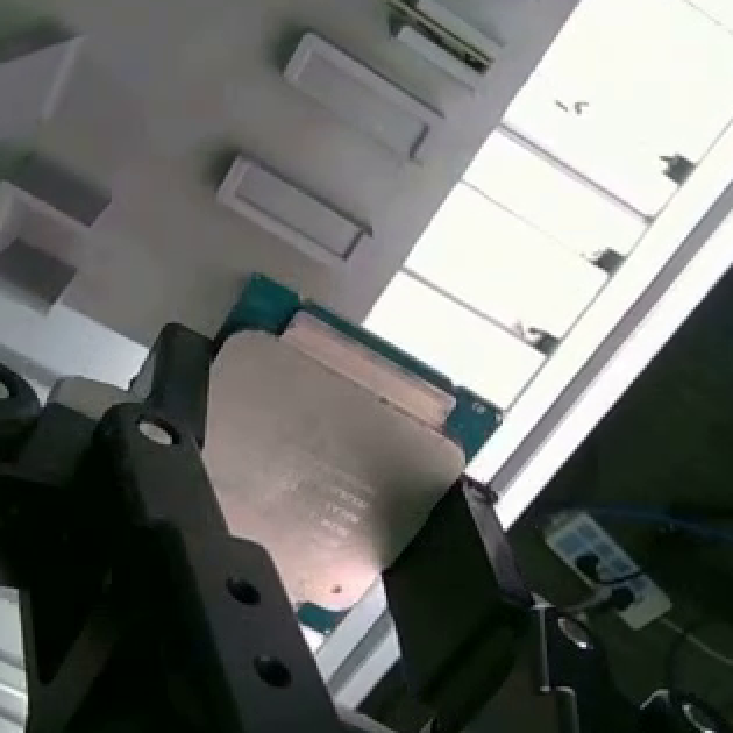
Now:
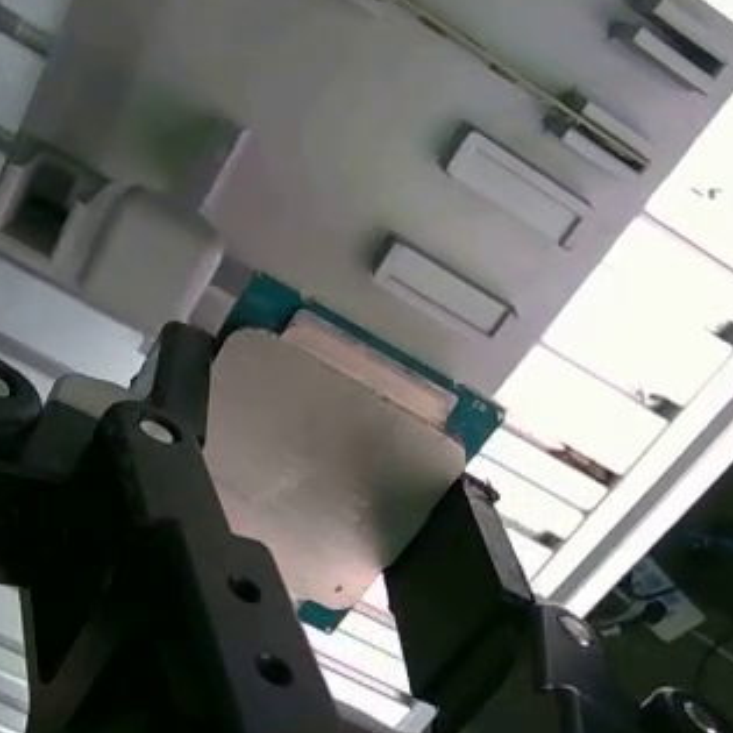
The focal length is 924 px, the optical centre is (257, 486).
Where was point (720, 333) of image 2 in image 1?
[596, 261]
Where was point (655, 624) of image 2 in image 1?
[623, 611]
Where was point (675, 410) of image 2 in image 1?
[554, 344]
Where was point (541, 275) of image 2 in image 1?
[396, 194]
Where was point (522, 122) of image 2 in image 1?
[363, 23]
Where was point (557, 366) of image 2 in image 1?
[426, 296]
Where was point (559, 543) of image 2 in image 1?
hidden
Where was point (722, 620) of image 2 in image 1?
[690, 607]
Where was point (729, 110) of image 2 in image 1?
[584, 10]
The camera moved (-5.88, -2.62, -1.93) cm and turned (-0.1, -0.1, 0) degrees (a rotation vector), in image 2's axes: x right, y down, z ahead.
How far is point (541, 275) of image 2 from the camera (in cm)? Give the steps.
Same point in image 1: (396, 194)
Lens distortion: small
With the camera's turn undone = (396, 194) rotated by (0.1, 0.1, 0) degrees = (398, 192)
Parallax in x = 398 - 541 = -143 px
Pixels from centre = 398 - 257 = 141 px
Depth = (focal length * move right - pixels from centre * move ahead) / parallax = (924 * (-5.88) - 141 * (-1.93)) / (-143) = (-5433.12 - (-272.13)) / (-143) = -5160.99 / (-143) = 36.1 cm
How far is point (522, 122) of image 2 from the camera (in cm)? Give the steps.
Same point in image 1: (363, 23)
Lens distortion: small
With the camera's turn undone = (363, 23) rotated by (0.1, 0.1, 0) degrees = (365, 21)
Parallax in x = 365 - 522 = -157 px
Pixels from centre = 365 - 257 = 108 px
Depth = (focal length * move right - pixels from centre * move ahead) / parallax = (924 * (-5.88) - 108 * (-1.93)) / (-157) = (-5433.12 - (-208.44)) / (-157) = -5224.68 / (-157) = 33.3 cm
